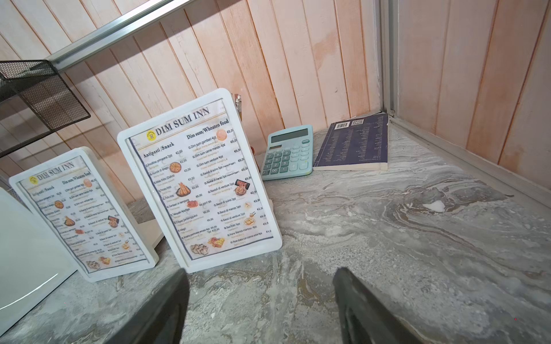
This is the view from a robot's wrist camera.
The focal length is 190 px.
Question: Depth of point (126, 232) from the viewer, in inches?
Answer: Around 12.9 inches.

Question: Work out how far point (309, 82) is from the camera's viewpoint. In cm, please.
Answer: Around 51.6 centimetres.

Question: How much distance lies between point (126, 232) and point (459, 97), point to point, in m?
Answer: Roughly 0.628 metres.

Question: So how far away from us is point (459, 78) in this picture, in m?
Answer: Depth: 0.336 metres.

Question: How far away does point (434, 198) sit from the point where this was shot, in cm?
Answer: Around 26.3 centimetres.

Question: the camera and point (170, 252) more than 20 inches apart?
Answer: No.

